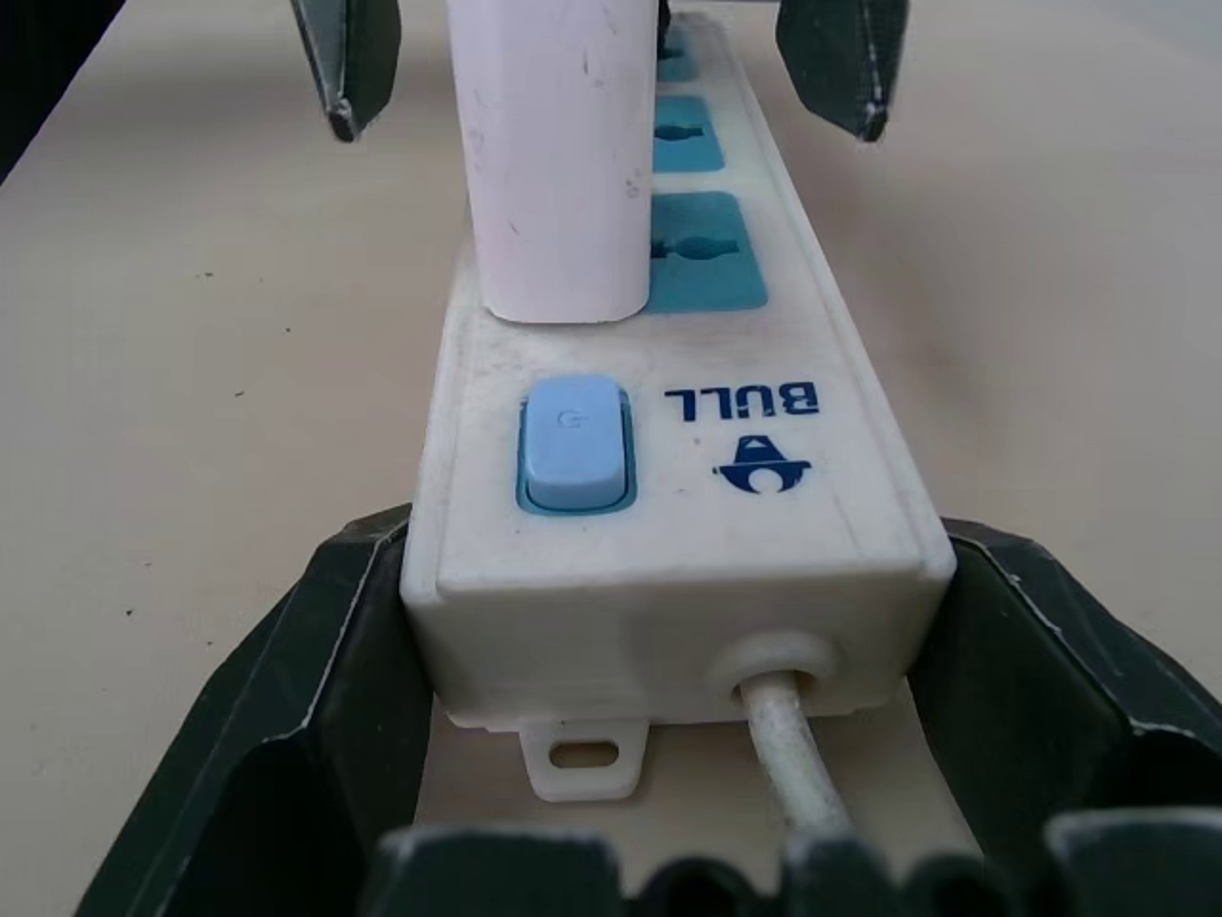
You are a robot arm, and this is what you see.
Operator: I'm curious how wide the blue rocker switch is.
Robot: roughly 0.4 inches
